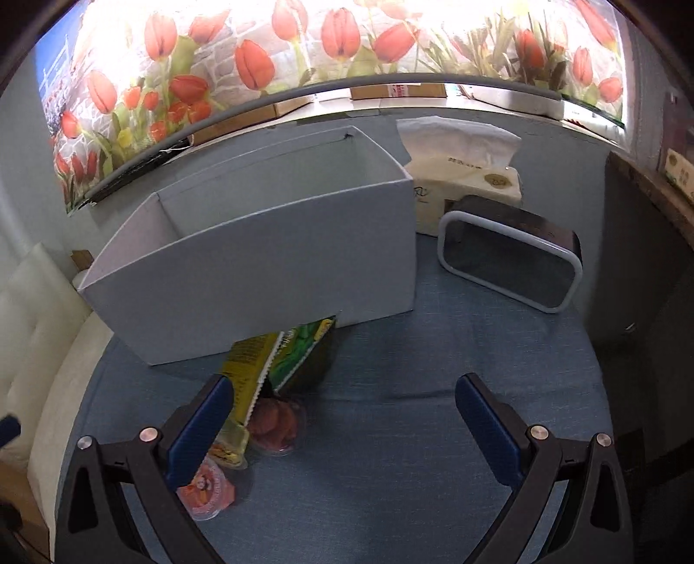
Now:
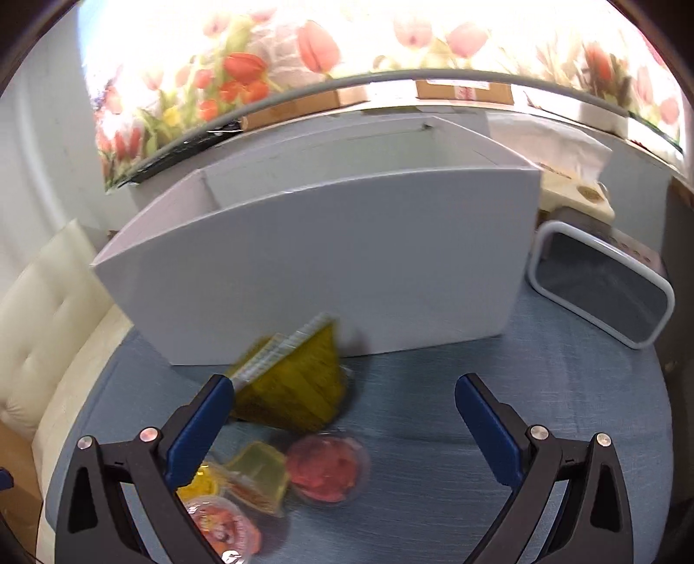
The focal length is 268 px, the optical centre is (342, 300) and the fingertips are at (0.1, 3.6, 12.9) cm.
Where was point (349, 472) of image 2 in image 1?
[291, 426]
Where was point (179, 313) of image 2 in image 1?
[152, 321]
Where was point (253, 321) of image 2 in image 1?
[215, 323]
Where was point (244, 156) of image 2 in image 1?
[193, 178]
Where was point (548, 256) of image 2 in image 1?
[461, 239]
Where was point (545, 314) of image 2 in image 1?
[454, 290]
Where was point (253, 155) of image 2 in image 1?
[201, 176]
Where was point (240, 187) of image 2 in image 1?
[192, 207]
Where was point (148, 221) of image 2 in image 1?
[118, 248]
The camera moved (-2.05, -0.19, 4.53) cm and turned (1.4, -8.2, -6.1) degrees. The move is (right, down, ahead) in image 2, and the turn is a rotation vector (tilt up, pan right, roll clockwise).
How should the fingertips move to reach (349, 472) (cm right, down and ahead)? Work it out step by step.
Same point in image 1: (291, 426)
Lens distortion: too large to triangulate
Depth: about 10.8 cm
Right of the camera: about 0.3 cm
Down from the camera: about 8.1 cm
Offset = (right, down, depth) - fingertips = (0.3, 8.1, 10.8) - (0.1, 3.6, 12.9) = (0.2, 4.5, -2.1) cm
If I closed now, would that point be between the fingertips? no
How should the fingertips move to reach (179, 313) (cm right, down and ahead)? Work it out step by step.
Same point in image 1: (152, 321)
Lens distortion: too large to triangulate
Depth: about 13.8 cm
Right of the camera: about -9.7 cm
Down from the camera: about 0.7 cm
Offset = (right, down, depth) - fingertips = (-9.7, 0.7, 13.8) - (0.1, 3.6, 12.9) = (-9.8, -2.9, 0.9) cm
If I closed now, would that point be between the fingertips? no
